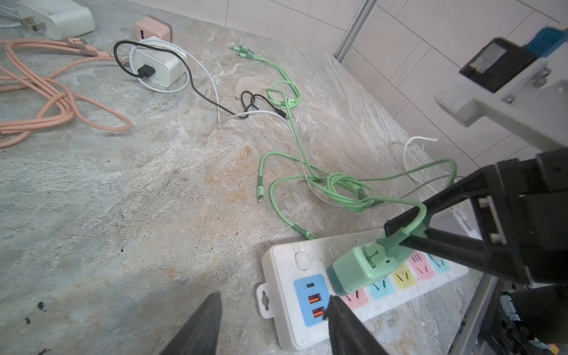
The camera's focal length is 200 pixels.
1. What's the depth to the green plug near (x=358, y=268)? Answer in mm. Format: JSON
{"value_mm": 166}
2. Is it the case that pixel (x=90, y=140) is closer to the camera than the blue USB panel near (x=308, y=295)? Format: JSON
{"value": false}
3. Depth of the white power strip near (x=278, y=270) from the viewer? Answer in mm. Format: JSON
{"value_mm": 176}
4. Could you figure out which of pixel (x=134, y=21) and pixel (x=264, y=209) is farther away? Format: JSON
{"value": "pixel (x=134, y=21)"}
